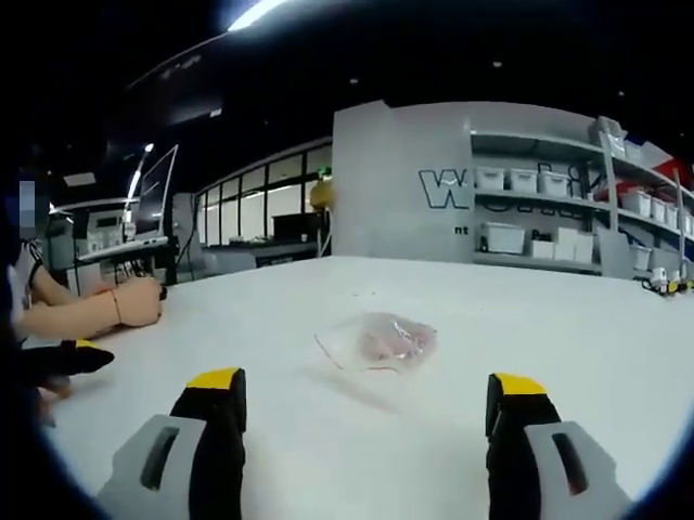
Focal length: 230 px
Q: In this image, is the surface at [206, 335] over 100 millimetres away from the camera? (Y/N)
A: Y
Q: From the camera, how far is the surface at [416, 219]?
A: roughly 2552 millimetres
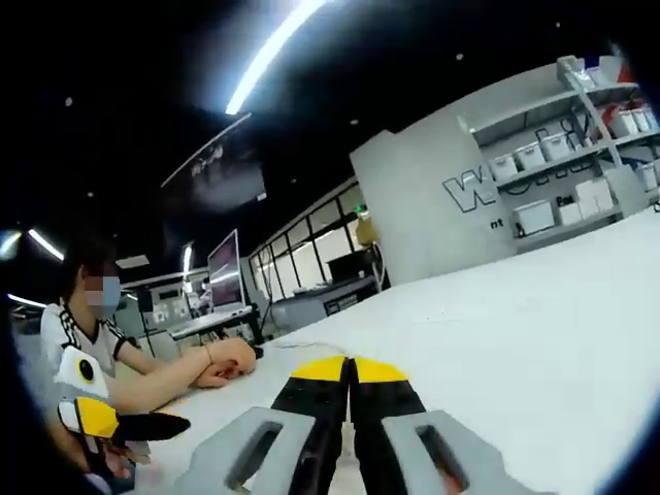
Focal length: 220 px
Q: In this image, is the surface at [219, 184] over 1000 millimetres away from the camera? (Y/N)
A: N
Q: From the camera, how far is the surface at [524, 279]?
A: roughly 419 millimetres
